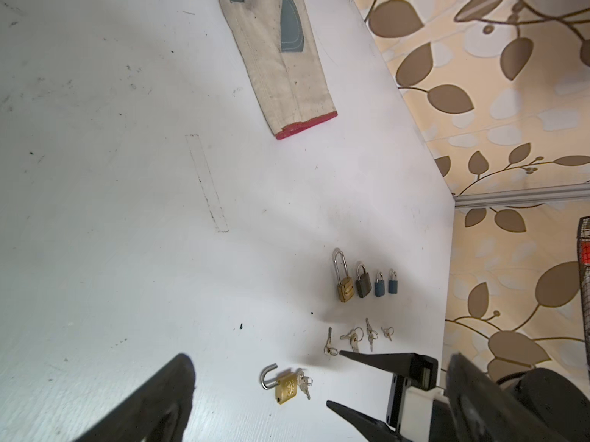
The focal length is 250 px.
From the fingertips, the distance to the padlock at (346, 290) comes to 297 millimetres.
